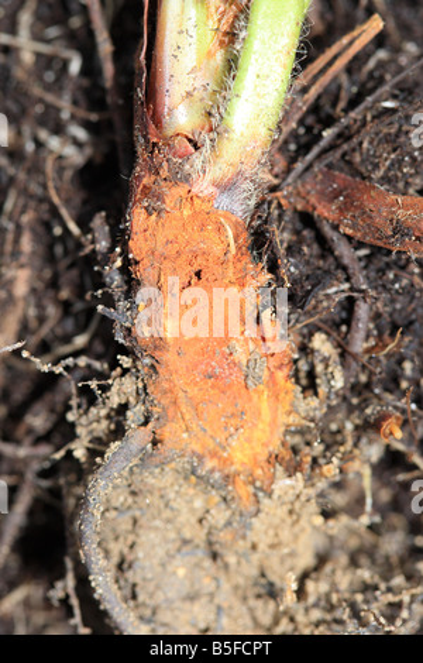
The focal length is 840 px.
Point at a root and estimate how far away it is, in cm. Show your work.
Position in the image: (95, 521)
Endpoints: (116, 625), (126, 436)
Size in the image = sqrt((126 - 116)^2 + (625 - 436)^2) = 189 px
True size: about 2.2 cm
Depth = focal length * true size / size in the image = 840 * 2.2 / 189 = 9.8 cm
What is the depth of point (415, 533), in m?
0.122
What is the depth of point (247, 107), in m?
0.092
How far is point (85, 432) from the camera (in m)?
0.104
